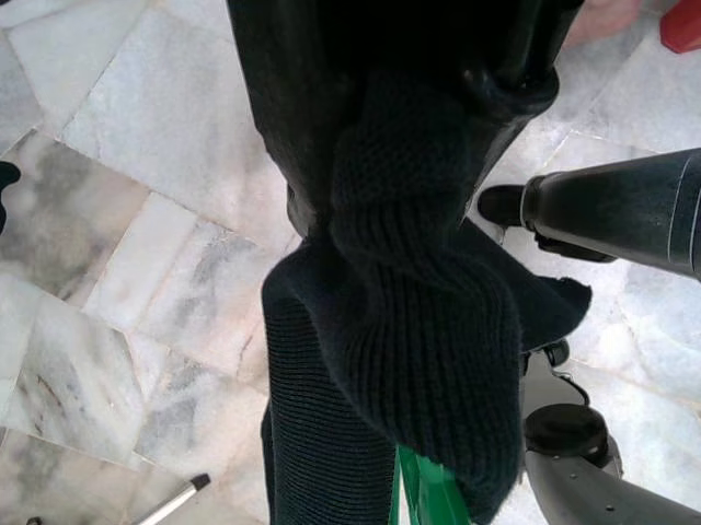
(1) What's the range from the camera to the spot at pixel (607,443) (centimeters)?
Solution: 36 centimeters
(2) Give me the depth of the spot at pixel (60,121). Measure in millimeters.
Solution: 849 millimeters
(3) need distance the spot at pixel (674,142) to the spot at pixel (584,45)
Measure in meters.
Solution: 0.22 meters
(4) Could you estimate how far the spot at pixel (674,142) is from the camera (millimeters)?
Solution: 708 millimeters
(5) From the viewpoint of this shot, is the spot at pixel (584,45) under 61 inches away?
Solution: Yes
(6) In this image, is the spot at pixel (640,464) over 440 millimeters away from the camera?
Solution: Yes
